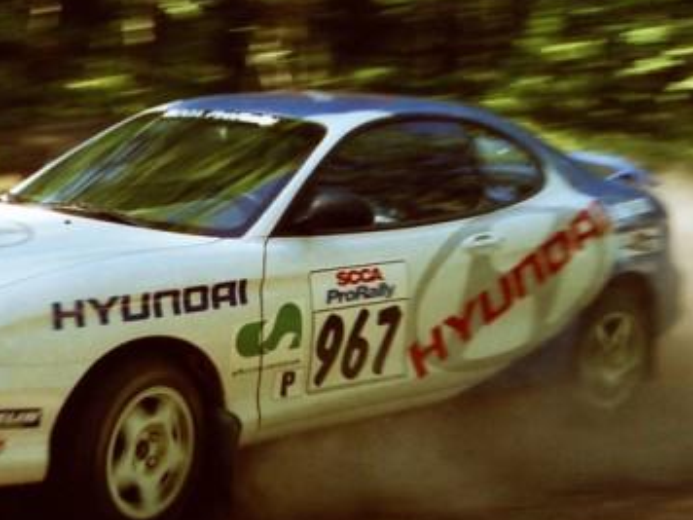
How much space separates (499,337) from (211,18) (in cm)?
989

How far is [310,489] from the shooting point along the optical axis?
730cm

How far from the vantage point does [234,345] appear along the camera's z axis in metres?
6.54

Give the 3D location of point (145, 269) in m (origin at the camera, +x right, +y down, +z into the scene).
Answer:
(-0.76, 0.04, 6.33)

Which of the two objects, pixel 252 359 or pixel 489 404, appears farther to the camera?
pixel 489 404

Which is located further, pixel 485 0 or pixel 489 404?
pixel 485 0

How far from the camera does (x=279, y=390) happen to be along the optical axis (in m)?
6.75

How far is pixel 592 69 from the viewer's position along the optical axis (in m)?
16.0

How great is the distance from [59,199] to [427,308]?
5.45ft

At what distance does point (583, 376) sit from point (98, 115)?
9.15 meters

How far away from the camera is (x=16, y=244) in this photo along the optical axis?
643cm

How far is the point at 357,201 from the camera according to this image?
6960 mm

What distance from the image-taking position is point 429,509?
7.11m

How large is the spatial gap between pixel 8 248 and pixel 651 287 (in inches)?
145

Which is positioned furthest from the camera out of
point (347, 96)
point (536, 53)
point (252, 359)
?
point (536, 53)

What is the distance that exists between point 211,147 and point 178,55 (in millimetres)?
9771

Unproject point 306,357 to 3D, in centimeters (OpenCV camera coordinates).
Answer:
(-16, 39, 682)

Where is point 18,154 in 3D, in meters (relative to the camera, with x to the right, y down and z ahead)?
(-3.03, -0.98, 15.50)

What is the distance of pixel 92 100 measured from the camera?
1677 centimetres

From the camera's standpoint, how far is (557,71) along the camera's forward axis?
16.1 m

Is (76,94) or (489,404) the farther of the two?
(76,94)

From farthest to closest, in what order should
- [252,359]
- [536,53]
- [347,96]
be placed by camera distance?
[536,53], [347,96], [252,359]

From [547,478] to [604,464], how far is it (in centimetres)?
42
